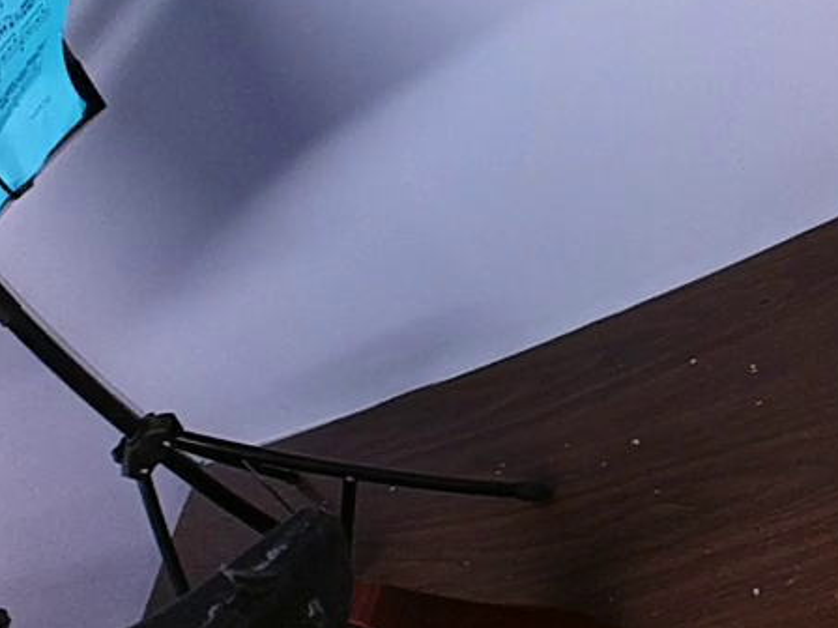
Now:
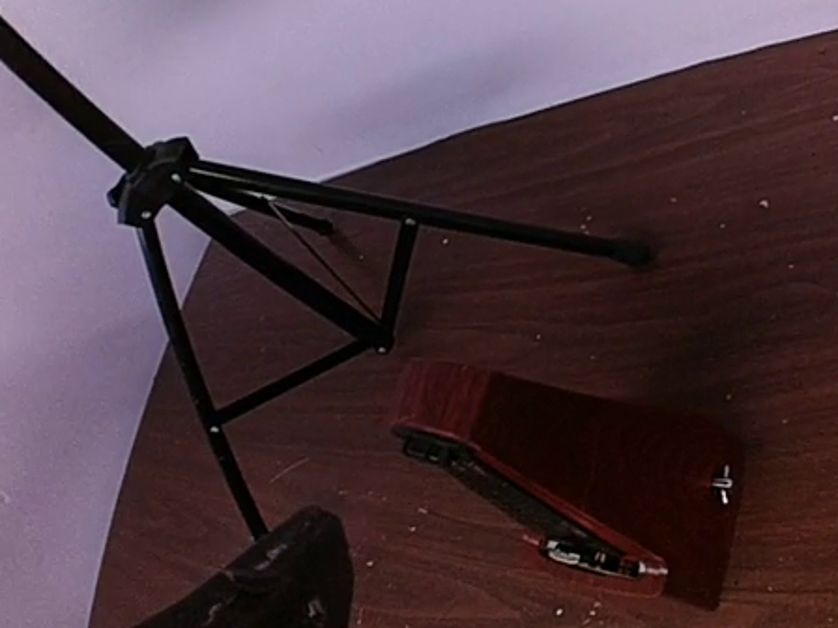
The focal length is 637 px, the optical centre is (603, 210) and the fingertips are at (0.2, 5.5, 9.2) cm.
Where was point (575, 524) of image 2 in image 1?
out of view
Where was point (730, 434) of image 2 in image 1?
out of view
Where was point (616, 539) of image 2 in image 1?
out of view
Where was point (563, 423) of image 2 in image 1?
[441, 617]
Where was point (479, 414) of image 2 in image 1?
[374, 610]
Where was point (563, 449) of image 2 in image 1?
out of view
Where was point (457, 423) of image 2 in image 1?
[361, 615]
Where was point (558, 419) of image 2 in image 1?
[436, 614]
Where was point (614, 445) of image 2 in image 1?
out of view
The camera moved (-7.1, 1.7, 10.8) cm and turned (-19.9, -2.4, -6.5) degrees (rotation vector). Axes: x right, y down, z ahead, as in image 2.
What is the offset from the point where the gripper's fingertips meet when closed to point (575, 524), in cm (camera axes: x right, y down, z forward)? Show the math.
Same point in image 1: out of view, so can't triangulate
Estimated depth ≈ 22.0 cm
Right of the camera ≈ -1.1 cm
Down from the camera ≈ 11.9 cm
Offset = (right, down, depth) - fingertips = (-1.1, 11.9, 22.0) - (0.2, 5.5, 9.2) = (-1.3, 6.4, 12.8) cm
Between the fingers? no
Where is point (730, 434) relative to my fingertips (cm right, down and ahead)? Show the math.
Same point in image 1: out of view, so can't triangulate
Estimated depth ≈ 32.4 cm
Right of the camera ≈ 6.9 cm
Down from the camera ≈ 12.1 cm
Offset = (right, down, depth) - fingertips = (6.9, 12.1, 32.4) - (0.2, 5.5, 9.2) = (6.7, 6.6, 23.2) cm
Between the fingers? no
